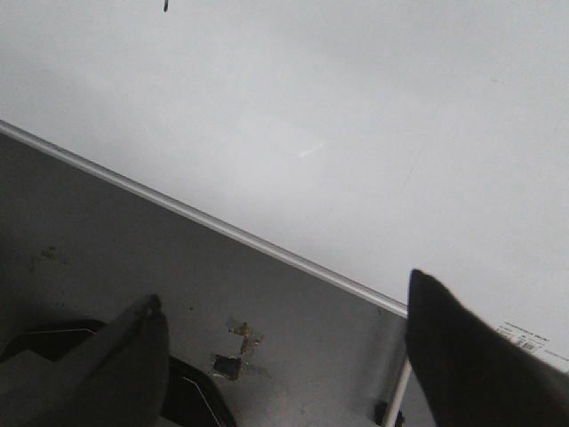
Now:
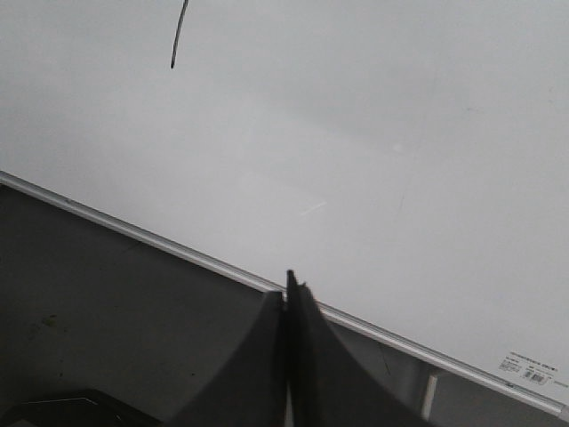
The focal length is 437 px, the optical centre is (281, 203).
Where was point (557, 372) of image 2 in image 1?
[549, 342]
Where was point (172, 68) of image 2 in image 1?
[165, 11]
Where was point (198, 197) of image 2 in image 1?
[195, 153]
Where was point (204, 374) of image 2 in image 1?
[201, 309]
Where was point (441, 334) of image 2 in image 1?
hidden
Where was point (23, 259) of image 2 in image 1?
[19, 191]
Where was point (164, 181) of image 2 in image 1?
[159, 135]
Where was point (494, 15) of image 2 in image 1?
out of view
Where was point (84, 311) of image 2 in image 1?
[83, 245]
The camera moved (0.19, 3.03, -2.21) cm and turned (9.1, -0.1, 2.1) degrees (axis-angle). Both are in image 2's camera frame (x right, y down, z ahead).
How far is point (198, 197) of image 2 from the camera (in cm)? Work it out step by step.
Same point in image 1: (195, 153)
Lens distortion: small
Without the rotation = (195, 153) rotated by (-9.1, 0.1, -2.1) degrees = (196, 226)
Shift in y = 226 - 197 = 29 px
Pixels from centre = 226 - 203 = 23 px
Depth = (focal length · move down - pixels from centre · move ahead) / shift = (437 · 3.03 - 23 · (-2.21)) / 29 = (1324.11 - (-50.83)) / 29 = 1374.94 / 29 = 47.4 cm
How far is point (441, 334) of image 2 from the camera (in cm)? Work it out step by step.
Same point in image 1: hidden, so can't triangulate
Depth ≈ 45.5 cm
